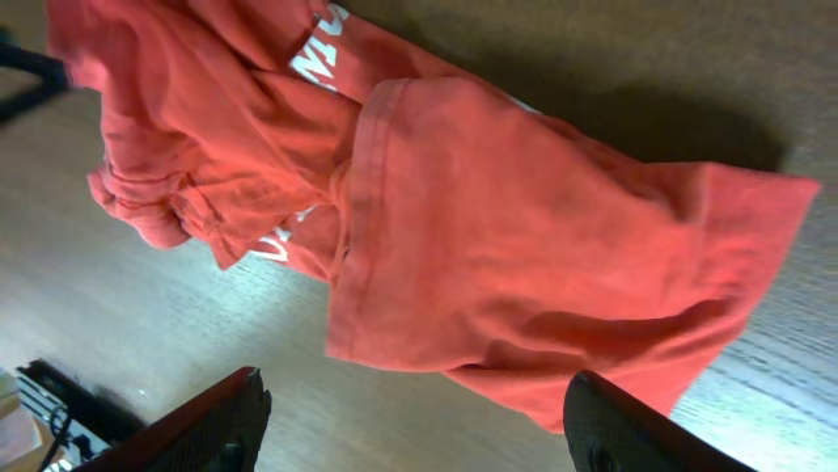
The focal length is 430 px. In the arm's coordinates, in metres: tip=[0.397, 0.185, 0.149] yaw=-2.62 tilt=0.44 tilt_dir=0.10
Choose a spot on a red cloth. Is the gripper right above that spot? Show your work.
Red cloth: at (528, 257)
Going straight down, the gripper lands at: (510, 257)
Offset right in the picture ≈ 0.008 m
Offset up in the picture ≈ 0.001 m
Picture right, in the arm's axes = (cos(yaw), sin(yaw)) = (cos(-2.62), sin(-2.62)) = (-0.867, -0.498)
Picture up, in the arm's axes = (-sin(yaw), cos(yaw)) = (0.498, -0.867)
Move = offset right × picture right + offset up × picture up = 0.008 × (-0.867, -0.498) + 0.001 × (0.498, -0.867) = (-0.006, -0.005) m
New position = tip + move = (0.397, 0.185) + (-0.006, -0.005) = (0.391, 0.180) m
Distance to move = √((-0.006)² + (-0.005)²) = 0.008 m
Lined up (within 0.02 m)? 0.008 < 0.02, so yes
